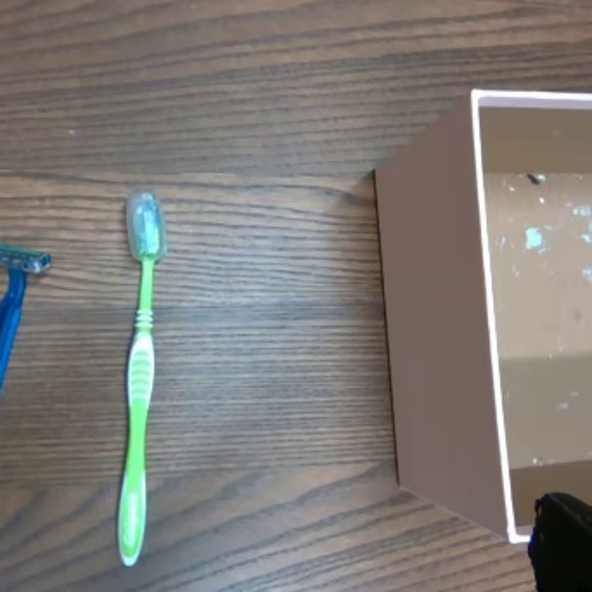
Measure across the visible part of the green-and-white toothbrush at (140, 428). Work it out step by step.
Real size ≈ 18.5 cm
Opposite edges: (137, 558), (148, 191)
Size in pixels = sqrt((148 - 137)^2 + (558 - 191)^2) = 367 px
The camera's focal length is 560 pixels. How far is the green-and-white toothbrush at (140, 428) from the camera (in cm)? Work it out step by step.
Distance = focal length * real size / size in pixels = 560 * 18.5 / 367 = 28.2 cm
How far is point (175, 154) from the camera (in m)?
0.308
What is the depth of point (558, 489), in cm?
27.8
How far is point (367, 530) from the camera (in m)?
0.312
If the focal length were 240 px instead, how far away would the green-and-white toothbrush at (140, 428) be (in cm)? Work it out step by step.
Distance = focal length * real size / size in pixels = 240 * 18.5 / 367 = 12.1 cm
